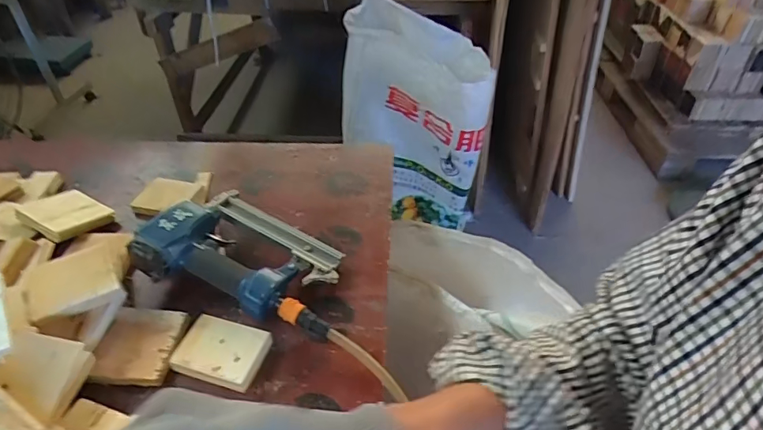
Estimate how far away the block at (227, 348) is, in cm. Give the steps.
Endpoints: (181, 339), (261, 365)
True size ~ 9.6 cm
Size in the image = sqrt((261 - 181)**2 + (365 - 339)**2) = 84 px
Focal length ~ 470 px
Depth = focal length * true size / size in the image = 470 * 9.6 / 84 = 53.7 cm
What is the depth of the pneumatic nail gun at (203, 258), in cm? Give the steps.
Endpoints: (128, 249), (329, 325)
True size ~ 27.5 cm
Size in the image = sqrt((329 - 128)**2 + (325 - 249)**2) = 215 px
Depth = focal length * true size / size in the image = 470 * 27.5 / 215 = 60.1 cm
